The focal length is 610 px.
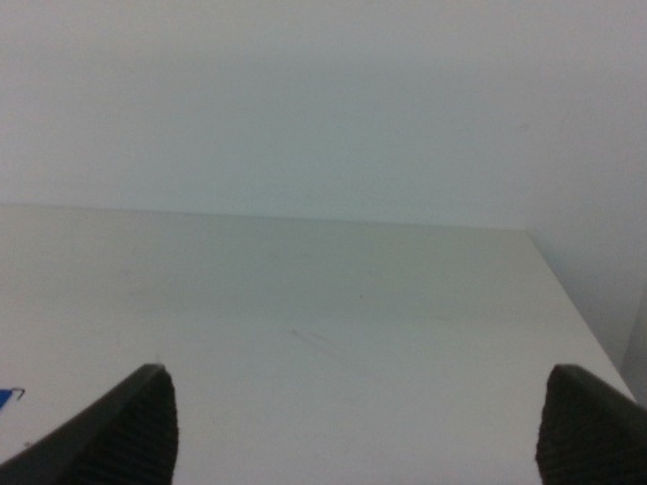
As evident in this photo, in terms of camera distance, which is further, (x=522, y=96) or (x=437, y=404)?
(x=522, y=96)

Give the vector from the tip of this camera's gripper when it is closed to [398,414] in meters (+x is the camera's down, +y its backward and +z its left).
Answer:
(0.075, -0.257, -0.038)

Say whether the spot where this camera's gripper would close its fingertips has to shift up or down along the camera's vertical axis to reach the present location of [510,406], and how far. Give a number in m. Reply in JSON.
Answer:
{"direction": "down", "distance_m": 0.073}

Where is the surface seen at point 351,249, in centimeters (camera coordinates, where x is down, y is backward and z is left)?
(0.7, -58.9, -2.7)

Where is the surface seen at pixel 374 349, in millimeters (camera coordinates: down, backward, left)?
(77, -439, -36)

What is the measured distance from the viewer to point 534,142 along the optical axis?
624 mm

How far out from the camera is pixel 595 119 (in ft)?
2.01

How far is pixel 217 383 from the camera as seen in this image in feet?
1.30

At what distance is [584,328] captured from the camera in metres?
0.48

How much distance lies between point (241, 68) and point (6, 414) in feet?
1.23

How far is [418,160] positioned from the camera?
0.63 metres

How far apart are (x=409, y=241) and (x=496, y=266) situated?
8.9 cm

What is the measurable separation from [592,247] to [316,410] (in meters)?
0.44

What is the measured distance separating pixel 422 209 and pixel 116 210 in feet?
1.06

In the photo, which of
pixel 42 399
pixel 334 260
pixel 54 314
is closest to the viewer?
pixel 42 399

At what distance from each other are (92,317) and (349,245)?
24.6 centimetres

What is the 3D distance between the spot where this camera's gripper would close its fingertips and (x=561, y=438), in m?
0.04

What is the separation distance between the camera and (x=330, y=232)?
62.2 cm

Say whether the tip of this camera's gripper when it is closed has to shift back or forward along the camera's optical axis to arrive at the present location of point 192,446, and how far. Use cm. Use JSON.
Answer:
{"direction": "forward", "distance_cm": 22.5}

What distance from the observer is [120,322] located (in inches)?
17.92

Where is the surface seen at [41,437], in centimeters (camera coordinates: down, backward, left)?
(10.9, -34.7, 15.9)

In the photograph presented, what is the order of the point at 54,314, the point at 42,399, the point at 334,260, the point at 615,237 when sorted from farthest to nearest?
the point at 615,237 > the point at 334,260 > the point at 54,314 > the point at 42,399

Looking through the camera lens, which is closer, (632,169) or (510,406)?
(510,406)

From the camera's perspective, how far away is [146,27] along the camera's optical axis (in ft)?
1.90

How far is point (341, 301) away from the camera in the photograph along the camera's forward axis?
19.62 inches

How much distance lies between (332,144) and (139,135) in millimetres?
197

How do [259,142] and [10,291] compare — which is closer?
[10,291]
